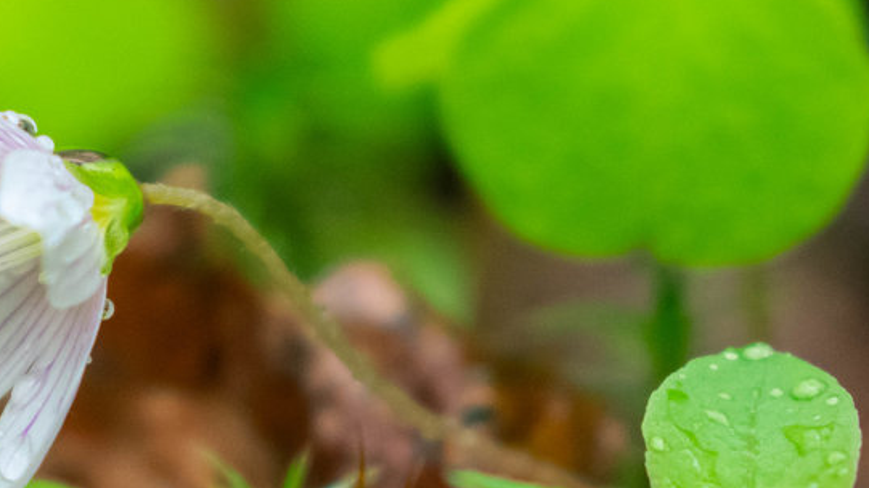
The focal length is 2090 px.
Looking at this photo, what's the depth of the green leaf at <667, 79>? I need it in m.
0.098 m

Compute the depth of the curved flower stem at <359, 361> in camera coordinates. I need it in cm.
8.9 cm

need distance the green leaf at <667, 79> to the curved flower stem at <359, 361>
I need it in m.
0.022 m

